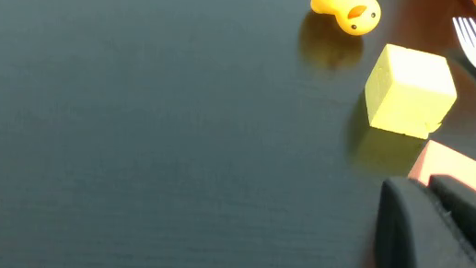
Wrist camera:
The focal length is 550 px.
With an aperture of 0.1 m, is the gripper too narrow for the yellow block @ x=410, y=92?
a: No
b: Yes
a: No
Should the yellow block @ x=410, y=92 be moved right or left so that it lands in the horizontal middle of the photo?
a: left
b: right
a: left
